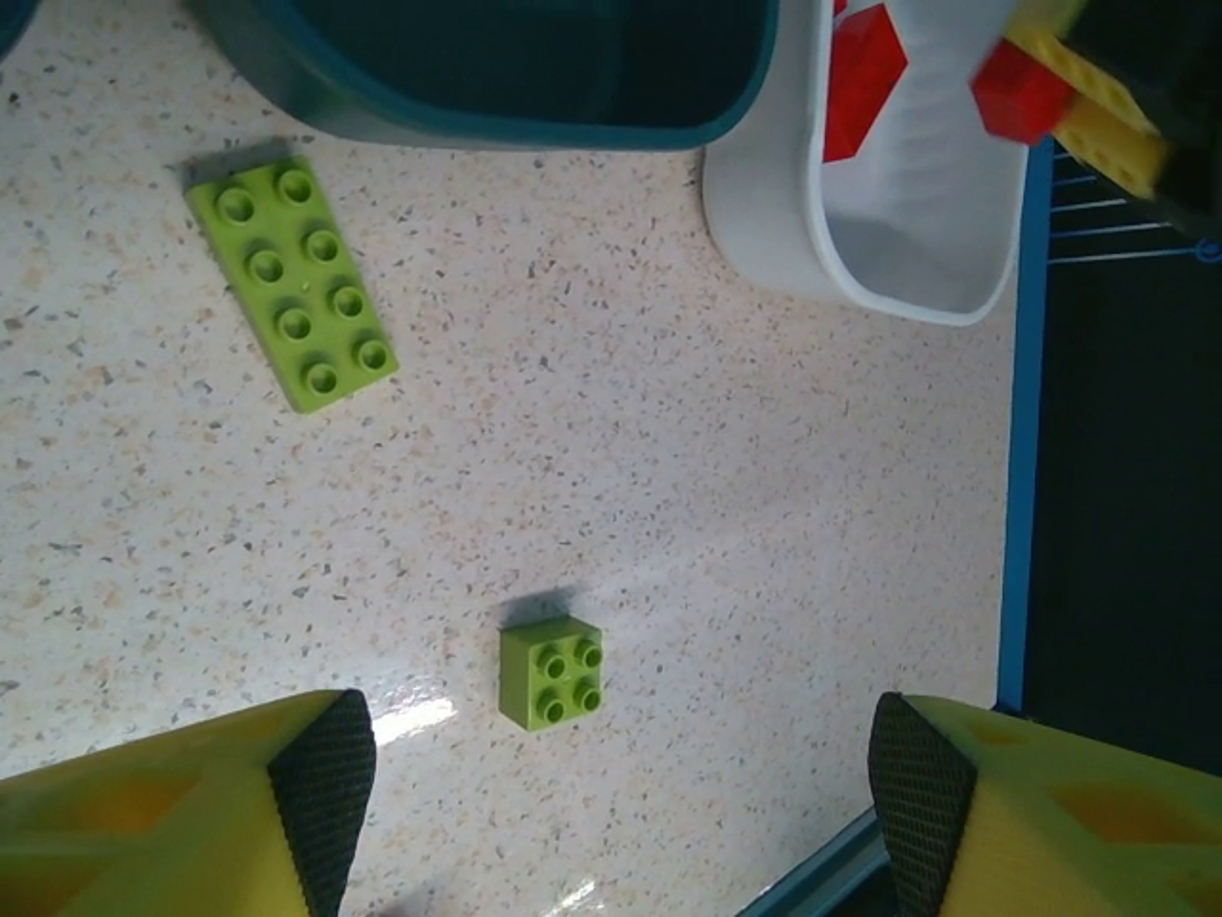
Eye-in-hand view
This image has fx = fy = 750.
Looking at the picture, what's the actual width of the small green brick seen at x=264, y=218 in inches? Just the number. 1.2
Could you estimate how far the small green brick seen at x=264, y=218 is from the camera in inches? Just the number. 7.6
Report the longest visible dimension of the small green brick seen at x=264, y=218. Give it in inches. Just the number. 2.5
